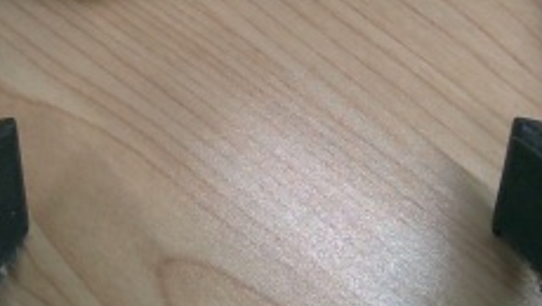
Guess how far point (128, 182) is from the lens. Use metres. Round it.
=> about 0.10 metres
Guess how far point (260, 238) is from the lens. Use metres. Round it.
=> about 0.10 metres
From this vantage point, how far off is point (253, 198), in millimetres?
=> about 103 millimetres
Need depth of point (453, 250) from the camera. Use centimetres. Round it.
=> about 10 centimetres
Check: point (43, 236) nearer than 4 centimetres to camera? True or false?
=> false
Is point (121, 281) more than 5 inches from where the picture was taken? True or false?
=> false
